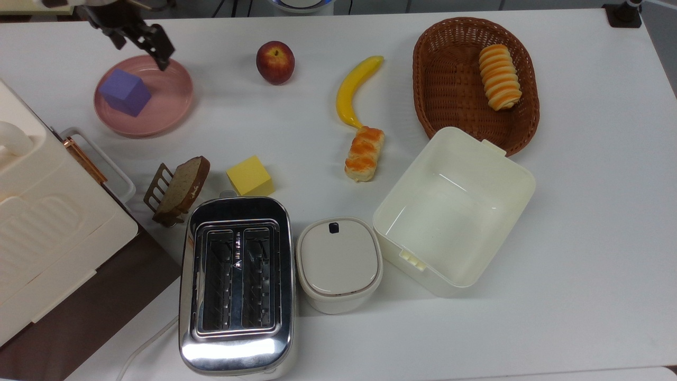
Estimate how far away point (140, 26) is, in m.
0.717
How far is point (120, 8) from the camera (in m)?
0.670
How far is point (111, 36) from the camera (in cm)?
78.8
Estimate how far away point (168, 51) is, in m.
0.757
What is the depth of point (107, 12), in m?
0.665
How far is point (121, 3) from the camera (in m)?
0.665
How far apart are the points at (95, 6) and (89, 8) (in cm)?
1.3
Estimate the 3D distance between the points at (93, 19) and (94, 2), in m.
0.056
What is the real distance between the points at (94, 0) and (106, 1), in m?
0.025
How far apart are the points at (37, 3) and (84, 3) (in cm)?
5.7
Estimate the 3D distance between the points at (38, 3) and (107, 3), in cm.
8.3
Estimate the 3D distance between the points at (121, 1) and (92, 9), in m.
0.040
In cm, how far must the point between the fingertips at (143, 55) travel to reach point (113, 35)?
5.4
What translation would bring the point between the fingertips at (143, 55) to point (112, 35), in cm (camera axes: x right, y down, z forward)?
-4.0, -2.5, -2.6
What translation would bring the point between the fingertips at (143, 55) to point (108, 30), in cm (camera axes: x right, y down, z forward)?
-2.8, -2.0, -6.4
